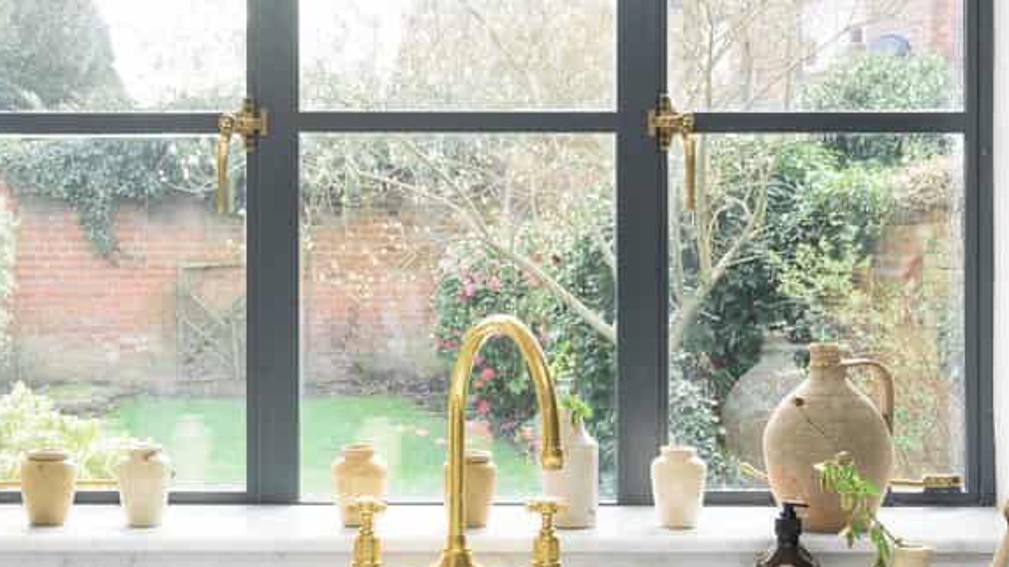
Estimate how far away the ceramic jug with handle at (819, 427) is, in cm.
214.6
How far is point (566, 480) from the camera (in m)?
2.21
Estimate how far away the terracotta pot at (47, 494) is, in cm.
224.4
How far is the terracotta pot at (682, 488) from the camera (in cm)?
222.9
